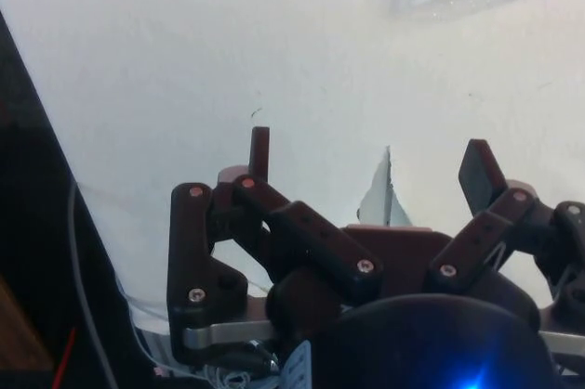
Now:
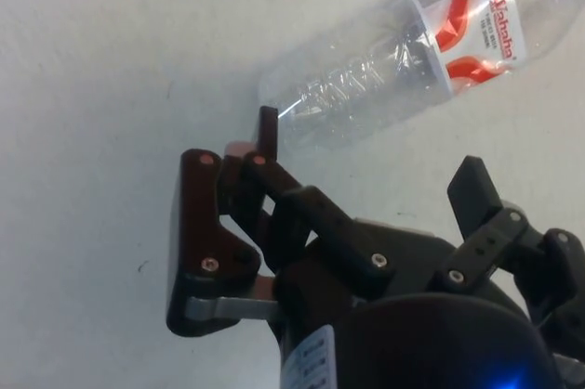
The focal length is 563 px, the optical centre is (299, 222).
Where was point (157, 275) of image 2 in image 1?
[265, 122]
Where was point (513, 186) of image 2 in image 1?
[564, 83]
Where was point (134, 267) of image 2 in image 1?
[249, 112]
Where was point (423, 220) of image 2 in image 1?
[487, 103]
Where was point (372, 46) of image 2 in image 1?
out of view
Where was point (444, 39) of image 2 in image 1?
out of view
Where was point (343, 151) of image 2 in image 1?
[439, 32]
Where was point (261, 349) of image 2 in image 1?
[329, 203]
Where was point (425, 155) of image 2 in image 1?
[502, 45]
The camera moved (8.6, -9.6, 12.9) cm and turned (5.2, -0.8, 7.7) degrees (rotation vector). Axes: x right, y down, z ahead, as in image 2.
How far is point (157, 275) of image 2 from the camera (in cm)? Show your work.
Match in image 1: (265, 122)
Lens distortion: small
Corrected for the turn = (265, 122) rotated by (-5.2, 0.8, -7.7) degrees = (264, 179)
Shift in x = 264 - 157 = 107 px
Pixels from centre = 264 - 299 = -35 px
Depth = (focal length × move right - pixels from centre × move ahead) / shift = (563 × 8.6 - (-35) × 12.9) / 107 = (4841.8 - (-451.5)) / 107 = 5293.3 / 107 = 49.5 cm
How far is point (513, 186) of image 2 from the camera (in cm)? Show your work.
Match in image 1: (564, 83)
Lens distortion: small
Corrected for the turn = (564, 83) rotated by (-5.2, 0.8, -7.7) degrees = (551, 101)
Shift in y = 101 - 186 = -85 px
Pixels from centre = 101 - 222 = -121 px
Depth = (focal length × move down - pixels from centre × move ahead) / shift = (563 × (-9.6) - (-121) × 12.9) / (-85) = (-5404.8 - (-1560.9)) / (-85) = -3843.9 / (-85) = 45.2 cm
